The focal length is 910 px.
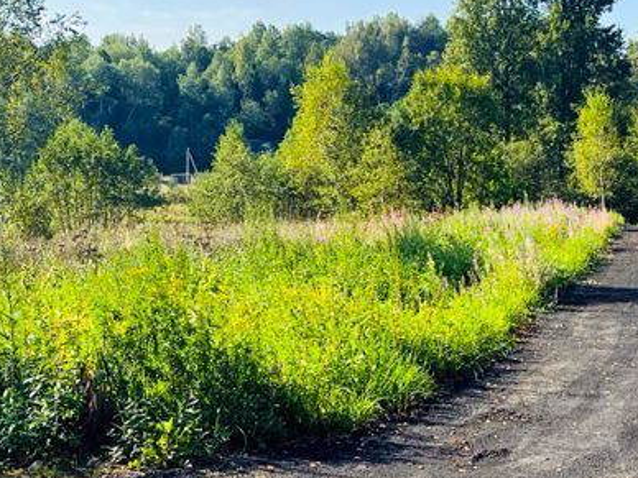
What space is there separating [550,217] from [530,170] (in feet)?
94.1

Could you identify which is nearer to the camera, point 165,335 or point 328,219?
point 165,335

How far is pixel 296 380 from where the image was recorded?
7.42 metres

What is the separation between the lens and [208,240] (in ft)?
46.9

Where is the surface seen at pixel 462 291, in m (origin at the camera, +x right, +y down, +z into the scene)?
(2.06, 0.75, 12.73)

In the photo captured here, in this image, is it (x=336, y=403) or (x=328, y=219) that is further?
(x=328, y=219)

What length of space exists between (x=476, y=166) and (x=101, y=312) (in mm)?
37548

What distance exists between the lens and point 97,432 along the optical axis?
660 cm

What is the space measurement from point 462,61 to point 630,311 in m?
44.9

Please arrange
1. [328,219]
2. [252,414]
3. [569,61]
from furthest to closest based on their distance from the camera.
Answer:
[569,61], [328,219], [252,414]

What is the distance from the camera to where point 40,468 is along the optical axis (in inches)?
238

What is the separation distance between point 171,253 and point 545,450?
4552mm

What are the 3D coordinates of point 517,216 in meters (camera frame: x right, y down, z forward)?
(5.09, -0.59, 22.74)

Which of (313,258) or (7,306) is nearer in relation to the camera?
(7,306)

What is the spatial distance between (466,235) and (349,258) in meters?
5.84

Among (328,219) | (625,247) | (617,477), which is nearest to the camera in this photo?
(617,477)

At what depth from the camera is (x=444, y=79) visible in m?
42.9

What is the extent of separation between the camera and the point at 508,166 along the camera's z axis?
4819 centimetres

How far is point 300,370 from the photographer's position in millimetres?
7582

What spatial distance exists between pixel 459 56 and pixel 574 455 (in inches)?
2084

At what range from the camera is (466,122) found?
139 feet

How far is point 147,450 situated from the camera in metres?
6.20

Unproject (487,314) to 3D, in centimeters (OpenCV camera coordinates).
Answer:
(216, 96, 1138)
